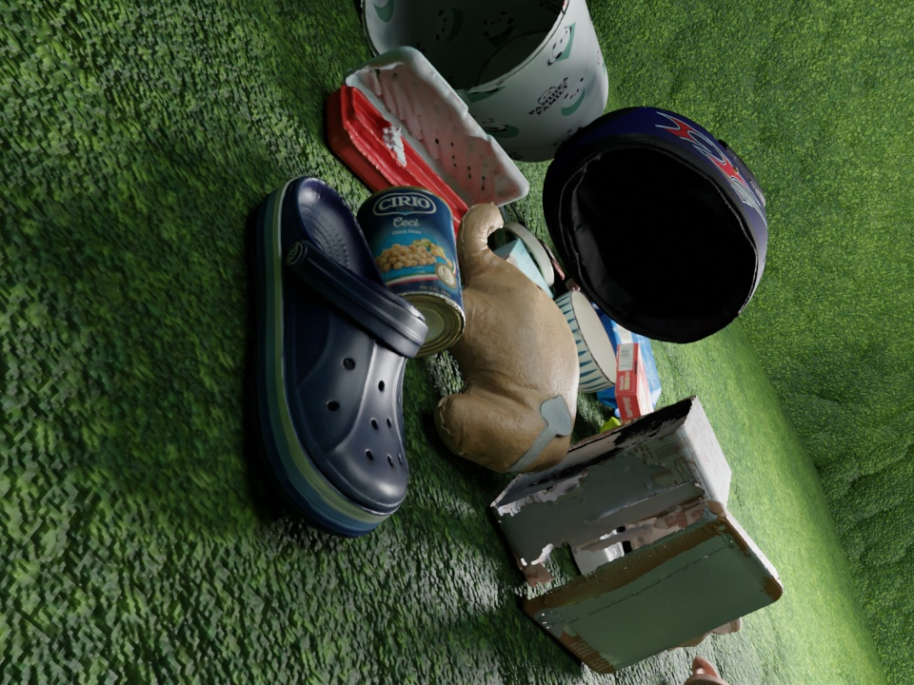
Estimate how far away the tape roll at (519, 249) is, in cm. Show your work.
Edges: (501, 228), (554, 268)
Real size ≈ 7.2 cm
Apparent size = √((554 - 501)² + (268 - 228)²) = 66 px
Focal length ≈ 870 px
Distance = focal length · real size / apparent size = 870 · 7.2 / 66 = 94.9 cm
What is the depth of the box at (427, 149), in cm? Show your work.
Edges: (377, 56), (501, 205)
Real size ≈ 17.4 cm
Apparent size = √((501 - 377)² + (205 - 56)²) = 194 px
Distance = focal length · real size / apparent size = 870 · 17.4 / 194 = 78.0 cm
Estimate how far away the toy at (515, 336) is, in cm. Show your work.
Edges: (496, 206), (464, 459)
Real size ≈ 21.0 cm
Apparent size = √((496 - 464)² + (459 - 206)²) = 255 px
Distance = focal length · real size / apparent size = 870 · 21.0 / 255 = 71.6 cm
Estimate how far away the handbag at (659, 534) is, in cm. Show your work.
Edges: (657, 517), (705, 639)
Real size ≈ 15.2 cm
Apparent size = √((705 - 657)² + (639 - 517)²) = 131 px
Distance = focal length · real size / apparent size = 870 · 15.2 / 131 = 100.9 cm
